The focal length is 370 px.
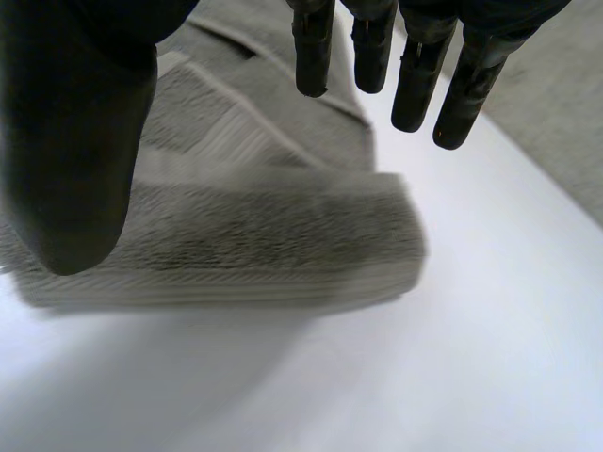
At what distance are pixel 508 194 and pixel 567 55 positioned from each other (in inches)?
9.26

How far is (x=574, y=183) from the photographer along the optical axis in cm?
57.2

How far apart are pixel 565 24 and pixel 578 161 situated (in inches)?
7.70

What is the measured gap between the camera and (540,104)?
0.563 m

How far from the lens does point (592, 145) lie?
21.29 inches

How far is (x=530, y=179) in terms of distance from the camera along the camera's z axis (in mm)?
541

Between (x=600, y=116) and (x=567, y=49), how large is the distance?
10.6 centimetres

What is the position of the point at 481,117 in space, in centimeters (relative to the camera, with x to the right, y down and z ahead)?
(29.9, -17.2, 60.1)

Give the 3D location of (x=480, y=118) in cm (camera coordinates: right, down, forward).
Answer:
(29.6, -17.0, 59.8)

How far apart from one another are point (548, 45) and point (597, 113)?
120 millimetres

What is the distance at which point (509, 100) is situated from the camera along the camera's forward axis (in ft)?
1.929

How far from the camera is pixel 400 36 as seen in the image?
0.649 metres

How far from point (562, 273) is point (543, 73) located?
0.310 meters

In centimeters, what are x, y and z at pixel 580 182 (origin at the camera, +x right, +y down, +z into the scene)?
(43.6, -6.3, 56.7)

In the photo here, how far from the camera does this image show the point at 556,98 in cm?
54.8

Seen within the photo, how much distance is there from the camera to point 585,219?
551 millimetres

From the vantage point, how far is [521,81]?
1.862 ft
